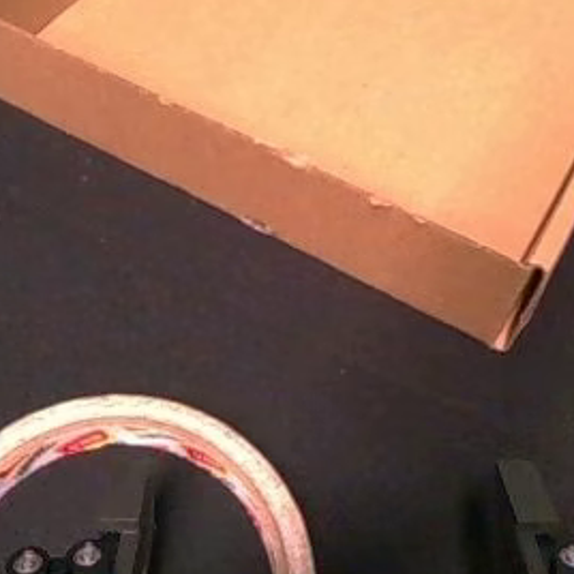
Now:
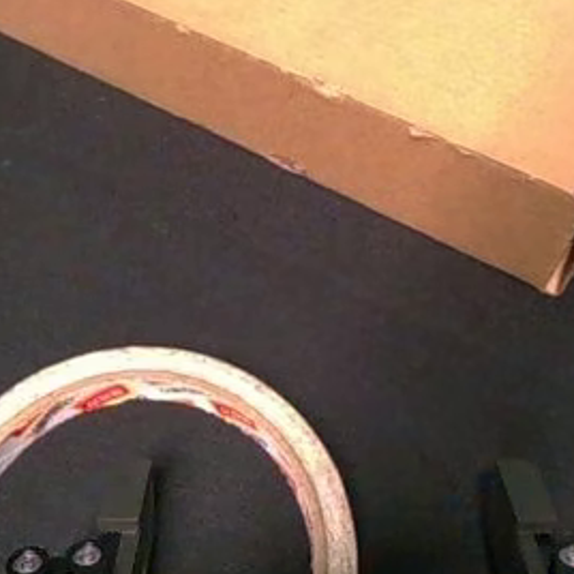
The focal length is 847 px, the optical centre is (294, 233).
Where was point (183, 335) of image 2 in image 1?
[159, 384]
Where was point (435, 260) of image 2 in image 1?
[394, 316]
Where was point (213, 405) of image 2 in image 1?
[185, 450]
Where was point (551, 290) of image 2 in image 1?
[499, 346]
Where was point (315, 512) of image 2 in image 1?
[279, 550]
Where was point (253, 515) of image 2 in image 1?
[222, 553]
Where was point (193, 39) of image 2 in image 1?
[175, 111]
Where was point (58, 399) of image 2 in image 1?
[42, 443]
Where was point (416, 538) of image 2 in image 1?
out of view
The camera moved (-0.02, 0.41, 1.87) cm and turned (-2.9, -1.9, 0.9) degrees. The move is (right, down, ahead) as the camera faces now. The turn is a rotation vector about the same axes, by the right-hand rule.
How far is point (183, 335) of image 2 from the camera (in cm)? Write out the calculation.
In image 1: (159, 384)
Lens distortion: small
With the camera's turn undone = (159, 384) rotated by (2.9, 1.9, -0.9) degrees = (191, 341)
Parallax in x = 191 - 183 = 8 px, too small to triangulate
Depth by eye ≈ 20.7 cm
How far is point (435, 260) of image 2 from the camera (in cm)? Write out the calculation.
In image 1: (394, 316)
Lens distortion: small
With the camera's turn undone = (394, 316) rotated by (2.9, 1.9, -0.9) degrees = (423, 271)
Parallax in x = 423 - 435 = -12 px
Pixels from centre = 423 - 294 = 129 px
Depth = (focal length × move right - pixels from centre × move ahead) / parallax = (847 × (-0.02) - 129 × 1.87) / (-12) = (-16.94 - 241.23) / (-12) = -258.17 / (-12) = 21.5 cm
